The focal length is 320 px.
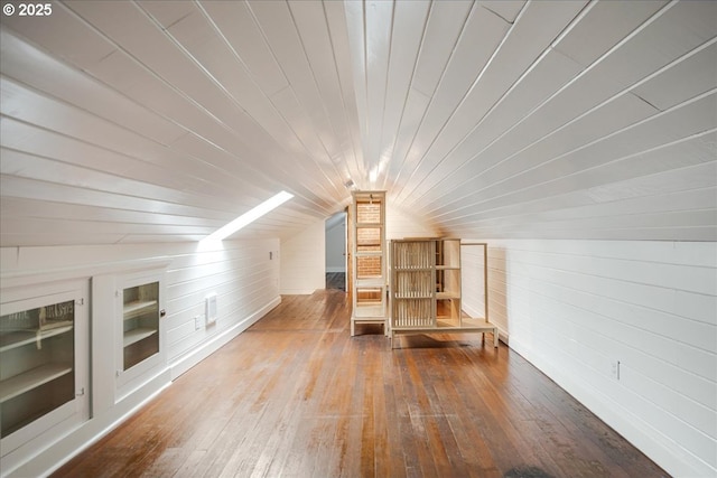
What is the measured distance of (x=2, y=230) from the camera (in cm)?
138

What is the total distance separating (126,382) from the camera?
88.6 inches

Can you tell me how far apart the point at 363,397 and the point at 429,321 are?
148 cm

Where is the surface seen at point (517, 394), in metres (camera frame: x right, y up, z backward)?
(1.24, -1.22, -2.53)

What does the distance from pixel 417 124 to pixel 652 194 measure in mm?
1056

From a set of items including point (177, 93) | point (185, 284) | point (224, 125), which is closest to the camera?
point (177, 93)

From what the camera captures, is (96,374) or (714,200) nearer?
(714,200)

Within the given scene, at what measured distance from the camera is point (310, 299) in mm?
6500

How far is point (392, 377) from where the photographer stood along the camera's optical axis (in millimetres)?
2852

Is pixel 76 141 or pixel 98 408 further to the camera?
pixel 98 408

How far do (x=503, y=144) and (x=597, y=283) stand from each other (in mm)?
1415

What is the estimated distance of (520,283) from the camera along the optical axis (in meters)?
3.42

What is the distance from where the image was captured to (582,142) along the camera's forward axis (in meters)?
1.19

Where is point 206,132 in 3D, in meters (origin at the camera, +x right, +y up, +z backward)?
(-0.67, 0.47, -1.43)

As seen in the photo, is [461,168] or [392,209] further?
[392,209]

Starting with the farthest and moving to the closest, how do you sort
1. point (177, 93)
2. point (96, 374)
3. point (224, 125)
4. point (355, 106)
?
point (96, 374)
point (355, 106)
point (224, 125)
point (177, 93)

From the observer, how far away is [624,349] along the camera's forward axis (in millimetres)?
2020

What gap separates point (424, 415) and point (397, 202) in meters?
3.90

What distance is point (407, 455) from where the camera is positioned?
1.82 meters

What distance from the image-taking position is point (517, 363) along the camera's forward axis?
3.16m

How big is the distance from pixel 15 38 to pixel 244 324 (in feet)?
13.4

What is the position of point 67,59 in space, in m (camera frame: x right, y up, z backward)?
(-0.72, 0.45, -0.80)

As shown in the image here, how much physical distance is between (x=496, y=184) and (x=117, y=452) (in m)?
2.80
